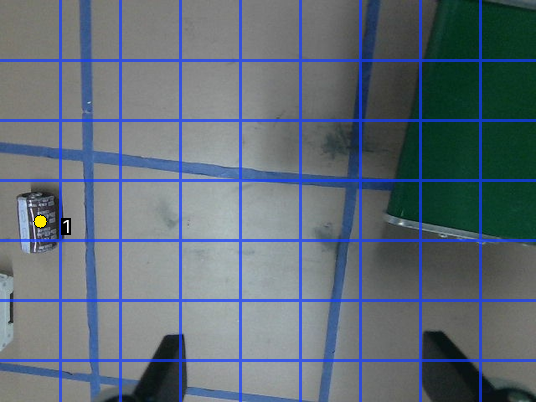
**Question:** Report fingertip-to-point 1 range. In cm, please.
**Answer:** ~29.0 cm

